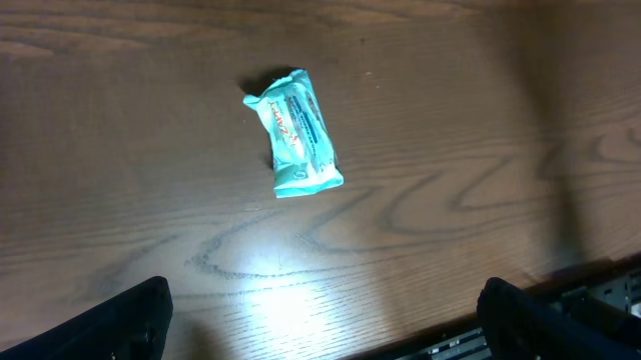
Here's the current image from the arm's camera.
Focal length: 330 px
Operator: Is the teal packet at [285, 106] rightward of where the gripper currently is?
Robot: No
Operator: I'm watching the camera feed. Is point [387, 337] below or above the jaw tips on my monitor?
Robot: Below
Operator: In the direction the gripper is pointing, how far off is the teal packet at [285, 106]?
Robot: ~22.9 cm
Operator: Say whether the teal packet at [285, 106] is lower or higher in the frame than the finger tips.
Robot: Higher
